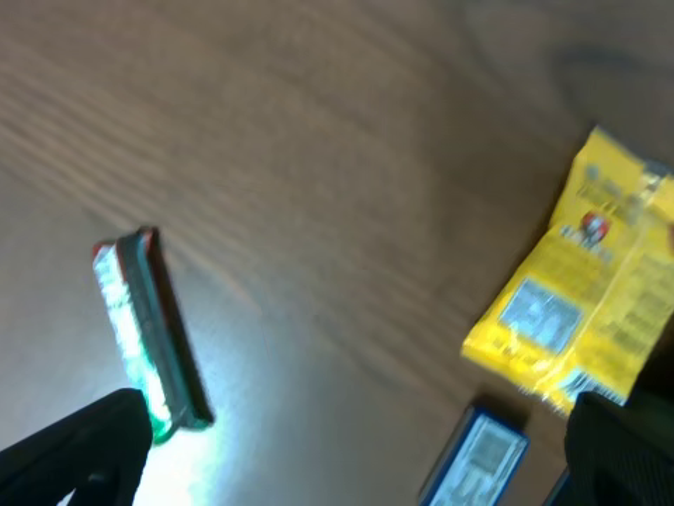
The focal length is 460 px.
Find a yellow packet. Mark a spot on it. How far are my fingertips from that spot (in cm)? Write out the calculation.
Where the fingertips would meet: pixel (349, 414), depth ≈ 9.5 cm
Yellow packet: pixel (565, 335), depth ≈ 28.2 cm
Forward = object depth - fingertip depth = 28.2 - 9.5 = 18.7 cm
Right of the fingertips ≈ 13.2 cm
Down from the fingertips ≈ 1.7 cm
Total distance = √(forward² + right² + down²) = √(18.7² + 13.2² + 1.7²) = 23.0 cm
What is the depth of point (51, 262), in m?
0.304
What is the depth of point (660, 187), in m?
0.291
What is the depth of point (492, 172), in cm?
31.2
